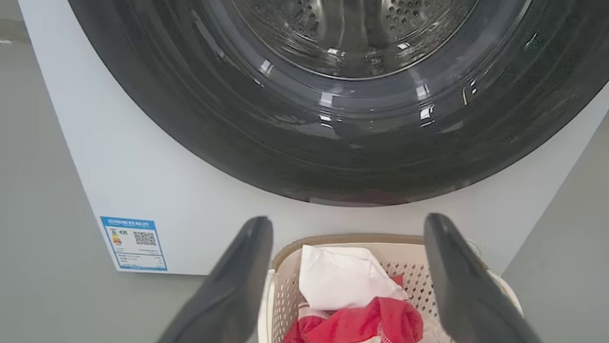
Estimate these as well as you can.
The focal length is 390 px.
**How far is point (422,180) to point (312,294)? I need it in m. No need to be exact. Return JSON.**
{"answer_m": 0.20}

**How far is point (175,9) to point (116,232)? I need it in m. No need to be exact. Return JSON.**
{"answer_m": 0.34}

**How far is point (368,176) to point (0,233)? I need it in m. No need to be exact. Return JSON.**
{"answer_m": 0.66}

